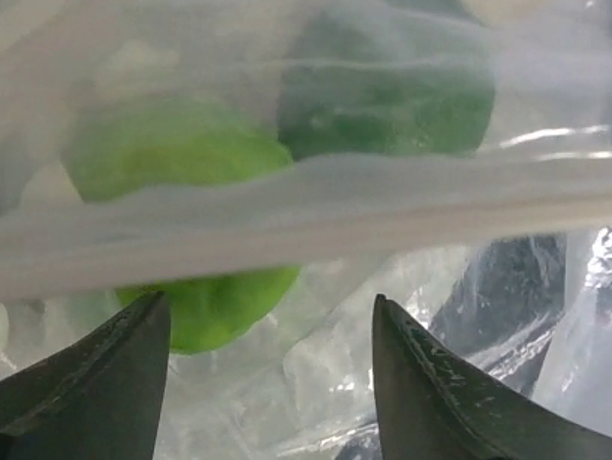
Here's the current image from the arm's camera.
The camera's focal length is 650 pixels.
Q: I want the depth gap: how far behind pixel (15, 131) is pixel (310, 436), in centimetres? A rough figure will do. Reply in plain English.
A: Pixel (310, 436) is farther by 11 centimeters.
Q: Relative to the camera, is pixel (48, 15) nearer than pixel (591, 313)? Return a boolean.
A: True
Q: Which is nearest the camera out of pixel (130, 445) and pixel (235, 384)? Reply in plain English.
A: That's pixel (130, 445).
